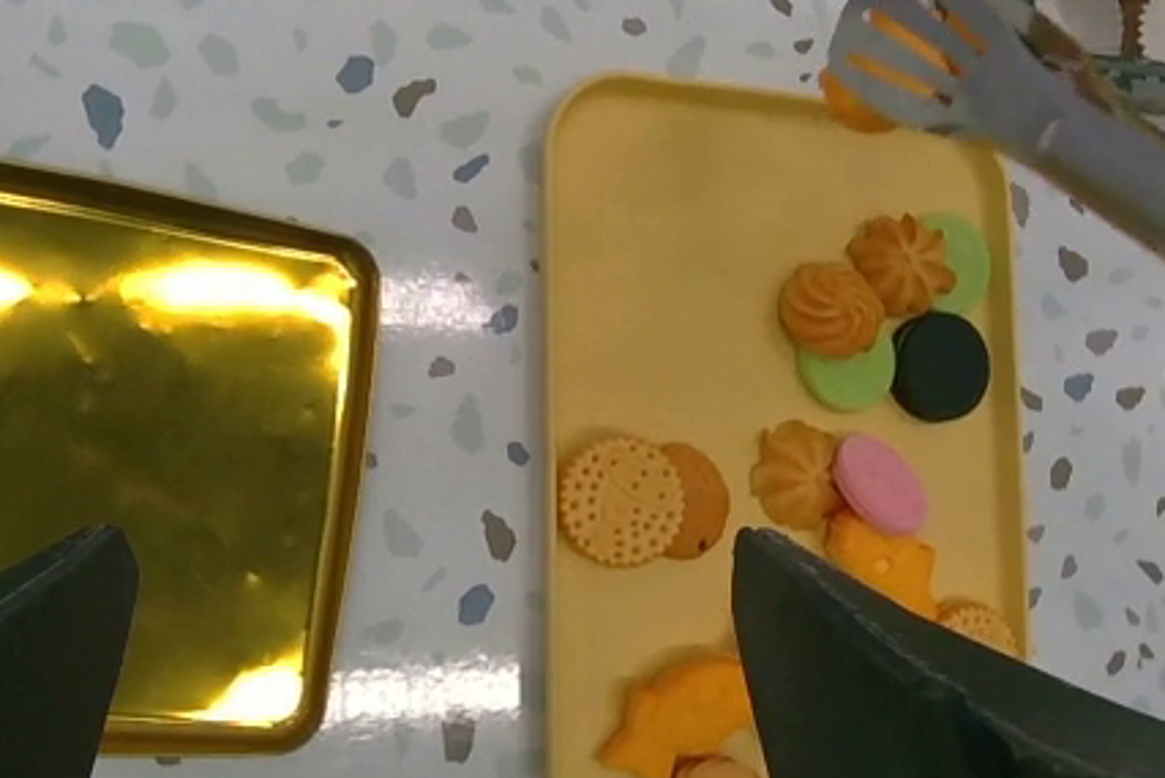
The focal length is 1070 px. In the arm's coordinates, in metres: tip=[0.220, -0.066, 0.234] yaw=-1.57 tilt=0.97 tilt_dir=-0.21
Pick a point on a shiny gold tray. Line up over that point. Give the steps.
Shiny gold tray: at (23, 353)
Where the gripper would land: (252, 504)
Gap right in the image ≈ -0.073 m
Gap up in the image ≈ 0.048 m
Image right, in the arm's axes = (cos(yaw), sin(yaw)) = (cos(-1.57), sin(-1.57)) = (0.001, -1.000)
Image up, in the arm's axes = (-sin(yaw), cos(yaw)) = (1.000, 0.001)
Move = gap right × image right + gap up × image up = -0.073 × (0.001, -1.000) + 0.048 × (1.000, 0.001) = (0.048, 0.073) m
New position = tip + move = (0.220, -0.066) + (0.048, 0.073) = (0.268, 0.007) m
Length of the move = √(0.048² + 0.073²) = 0.087 m
Lined up before the move (within 0.02 m)? 0.087 ≥ 0.02, so no
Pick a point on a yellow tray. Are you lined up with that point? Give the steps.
Yellow tray: at (691, 189)
Where the gripper would land: (252, 504)
Gap right in the image ≈ 0.168 m
Gap up in the image ≈ 0.124 m
Image right, in the arm's axes = (cos(yaw), sin(yaw)) = (cos(-1.57), sin(-1.57)) = (0.001, -1.000)
Image up, in the arm's axes = (-sin(yaw), cos(yaw)) = (1.000, 0.001)
Move = gap right × image right + gap up × image up = 0.168 × (0.001, -1.000) + 0.124 × (1.000, 0.001) = (0.124, -0.168) m
New position = tip + move = (0.220, -0.066) + (0.124, -0.168) = (0.344, -0.234) m
Length of the move = √(0.124² + (-0.168)²) = 0.209 m
Lined up (within 0.02 m)? 0.209 ≥ 0.02, so no
